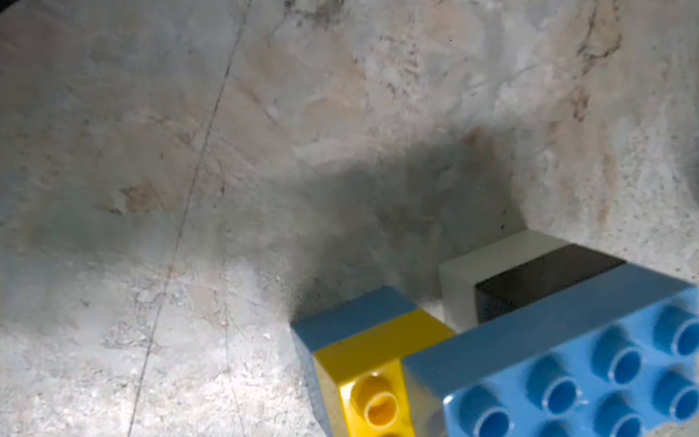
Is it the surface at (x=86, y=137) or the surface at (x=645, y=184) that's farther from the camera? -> Between the surface at (x=86, y=137) and the surface at (x=645, y=184), the object deeper in the scene is the surface at (x=645, y=184).
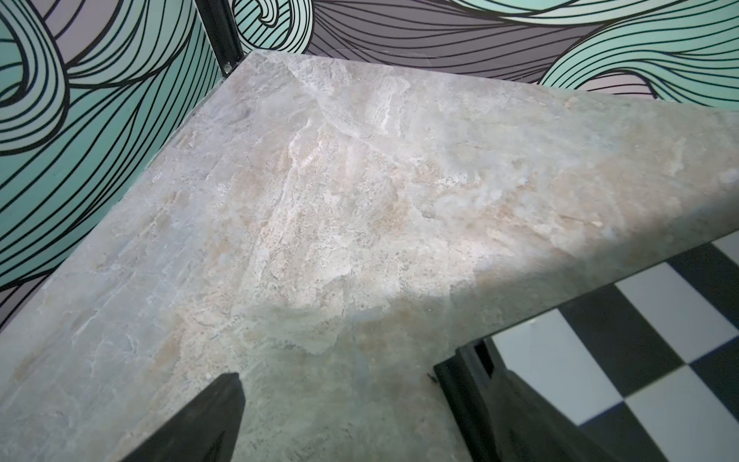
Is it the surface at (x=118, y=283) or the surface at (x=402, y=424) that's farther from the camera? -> Between the surface at (x=118, y=283) and the surface at (x=402, y=424), the object deeper in the scene is the surface at (x=118, y=283).
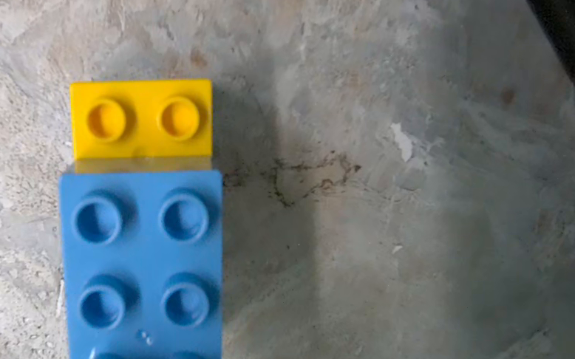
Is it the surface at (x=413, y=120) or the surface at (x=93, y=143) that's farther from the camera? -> Between the surface at (x=413, y=120) and the surface at (x=93, y=143), the object deeper in the scene is the surface at (x=413, y=120).
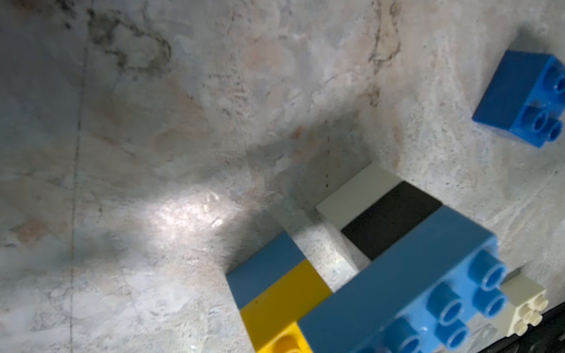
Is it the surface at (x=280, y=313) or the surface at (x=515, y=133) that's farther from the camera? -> Between the surface at (x=280, y=313) and the surface at (x=515, y=133), the object deeper in the scene is the surface at (x=515, y=133).
